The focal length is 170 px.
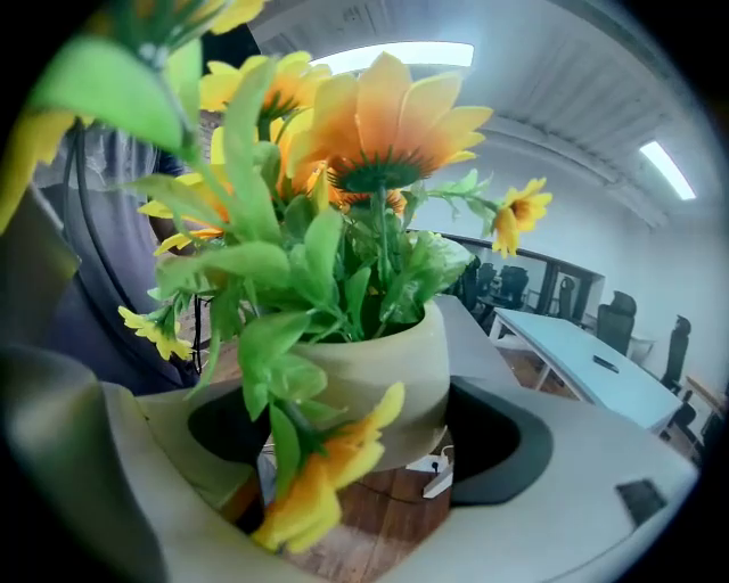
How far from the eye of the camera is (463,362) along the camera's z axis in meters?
0.49

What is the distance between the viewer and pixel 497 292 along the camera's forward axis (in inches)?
85.94

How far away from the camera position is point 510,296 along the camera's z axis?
2134 millimetres

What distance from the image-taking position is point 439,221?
197.1 cm

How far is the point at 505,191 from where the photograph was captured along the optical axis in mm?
1610

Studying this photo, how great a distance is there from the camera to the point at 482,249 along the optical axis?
2110 mm

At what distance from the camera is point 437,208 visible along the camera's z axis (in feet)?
6.38

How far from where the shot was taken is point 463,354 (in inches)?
20.96
